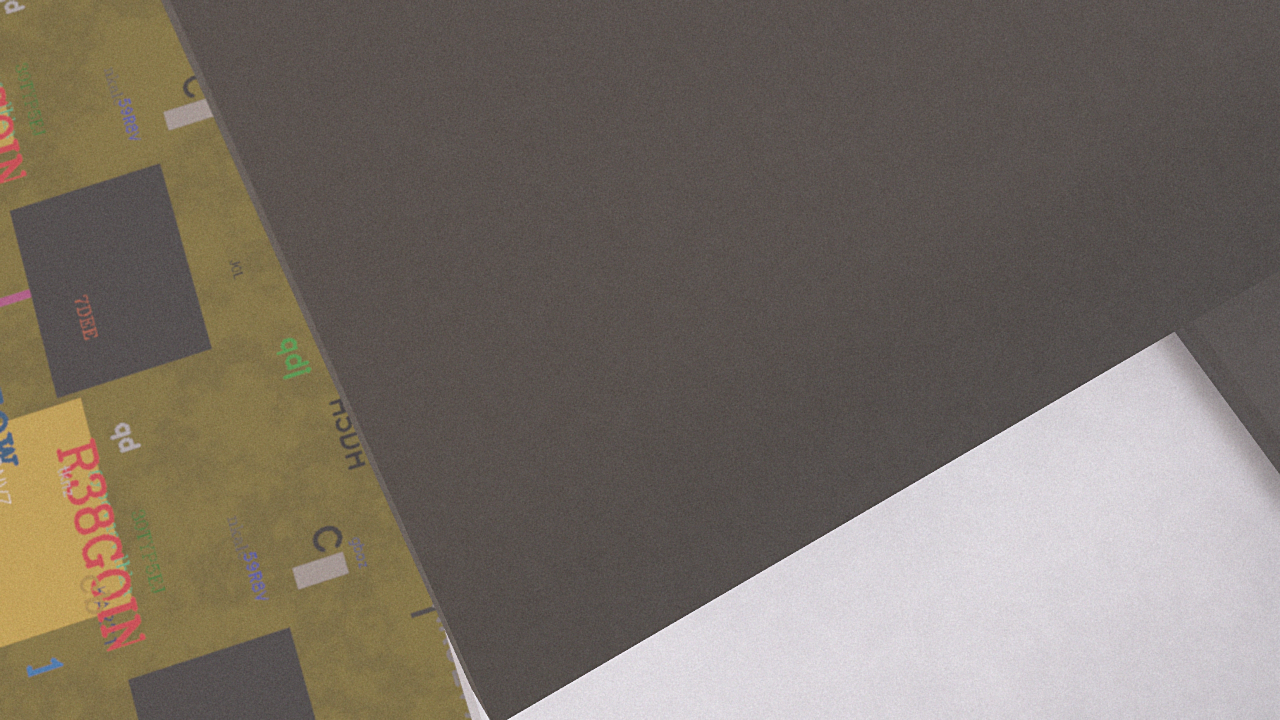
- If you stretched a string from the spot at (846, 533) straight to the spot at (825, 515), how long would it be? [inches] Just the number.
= 4.2
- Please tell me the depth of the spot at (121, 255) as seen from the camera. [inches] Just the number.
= 55.2
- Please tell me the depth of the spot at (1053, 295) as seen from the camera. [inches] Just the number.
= 18.6
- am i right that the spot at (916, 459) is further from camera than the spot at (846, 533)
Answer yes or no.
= No.
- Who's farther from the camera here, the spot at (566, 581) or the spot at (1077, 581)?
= spot at (1077, 581)
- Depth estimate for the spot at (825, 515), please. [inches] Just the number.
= 19.8
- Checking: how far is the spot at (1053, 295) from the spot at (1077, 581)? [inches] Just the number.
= 5.5
